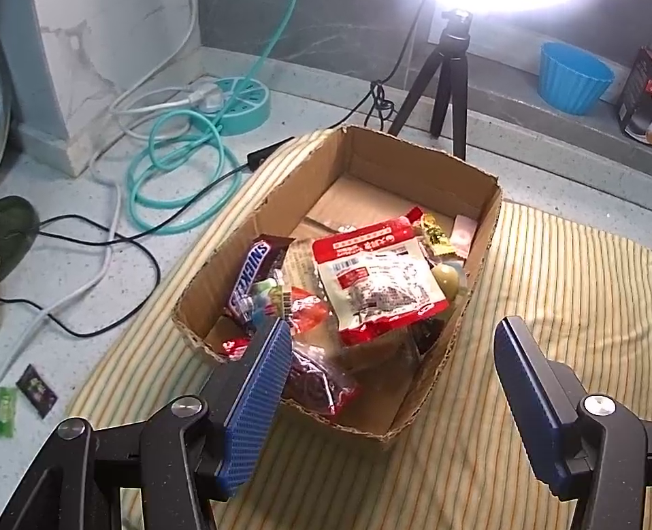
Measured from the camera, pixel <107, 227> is 0.428 meters away.
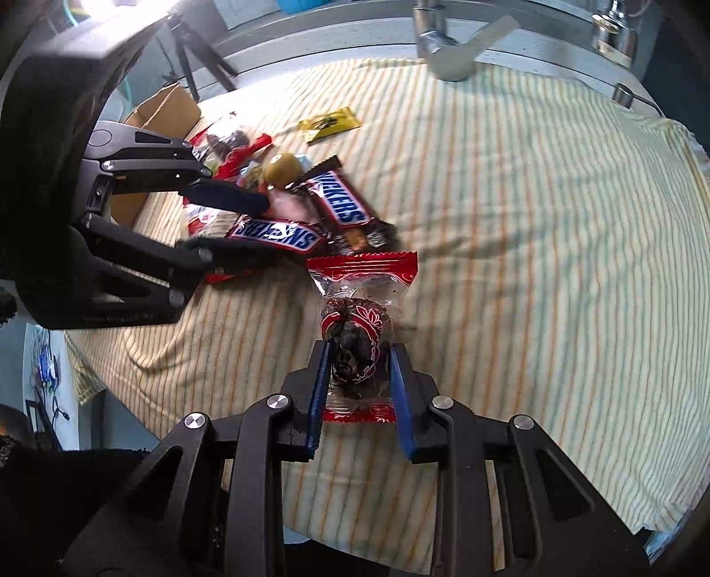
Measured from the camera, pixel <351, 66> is 0.243 meters away.
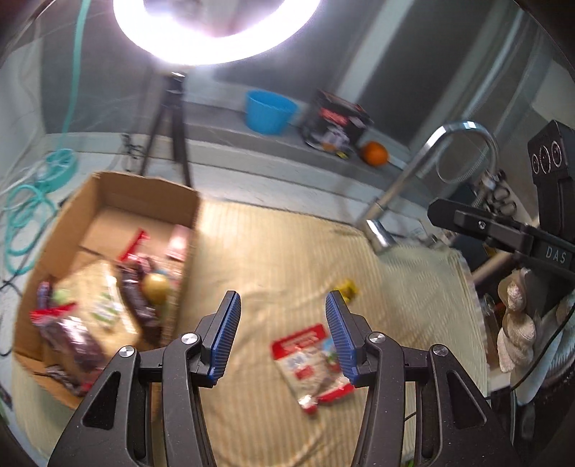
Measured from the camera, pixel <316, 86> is 0.443 meters away.
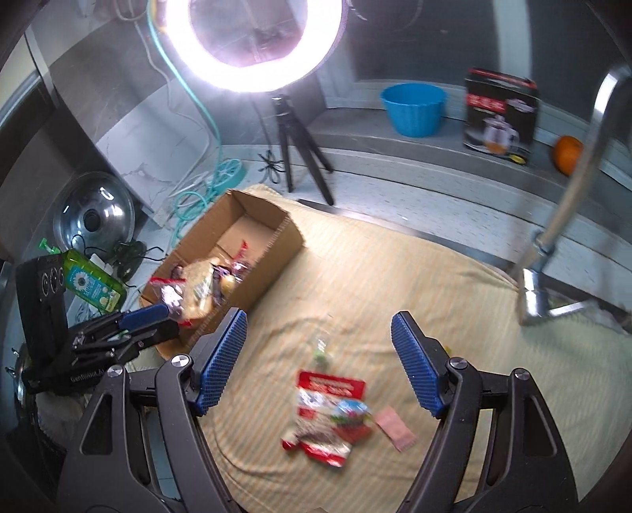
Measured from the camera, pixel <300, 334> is 0.281 meters away.
